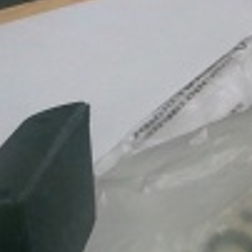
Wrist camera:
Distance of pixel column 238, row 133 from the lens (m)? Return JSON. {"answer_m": 0.181}
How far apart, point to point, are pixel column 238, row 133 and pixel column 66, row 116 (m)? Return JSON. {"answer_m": 0.094}
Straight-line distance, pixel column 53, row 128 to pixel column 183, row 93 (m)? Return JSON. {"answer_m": 0.252}
